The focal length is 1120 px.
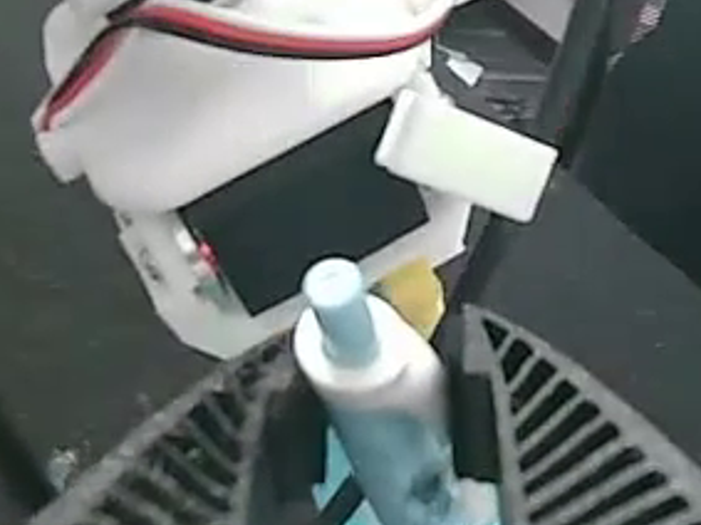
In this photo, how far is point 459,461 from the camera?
129mm

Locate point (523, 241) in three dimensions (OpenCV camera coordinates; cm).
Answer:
(8.7, -1.0, 56.0)

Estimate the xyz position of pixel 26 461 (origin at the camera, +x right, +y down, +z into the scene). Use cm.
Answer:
(-9.6, 5.9, 35.5)

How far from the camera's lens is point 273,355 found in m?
0.126

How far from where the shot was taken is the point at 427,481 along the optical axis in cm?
13.4

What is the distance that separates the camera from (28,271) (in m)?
0.425

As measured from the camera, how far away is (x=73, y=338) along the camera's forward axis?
404mm

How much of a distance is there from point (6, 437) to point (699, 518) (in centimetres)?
29.9

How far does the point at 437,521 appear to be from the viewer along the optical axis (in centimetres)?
13.9

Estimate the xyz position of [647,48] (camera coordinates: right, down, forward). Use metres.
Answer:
(0.223, -0.160, 0.818)

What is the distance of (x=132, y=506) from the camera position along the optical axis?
0.325 feet

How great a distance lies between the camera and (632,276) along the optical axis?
0.570 metres

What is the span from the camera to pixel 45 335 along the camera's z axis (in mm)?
401
